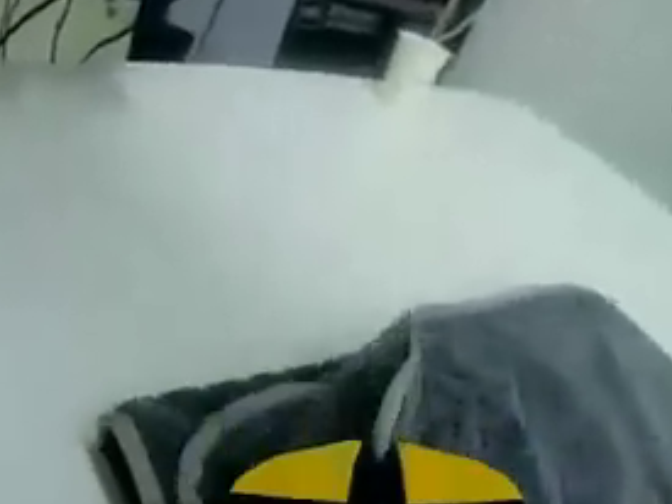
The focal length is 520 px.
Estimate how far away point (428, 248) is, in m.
0.374
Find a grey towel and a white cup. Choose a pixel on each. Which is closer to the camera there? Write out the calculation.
Grey towel: pixel (541, 382), depth ≈ 24.4 cm
White cup: pixel (416, 62), depth ≈ 61.7 cm
Compare the depths: 24.4 < 61.7
Closer to the camera: grey towel
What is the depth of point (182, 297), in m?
0.237
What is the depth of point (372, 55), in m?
2.474
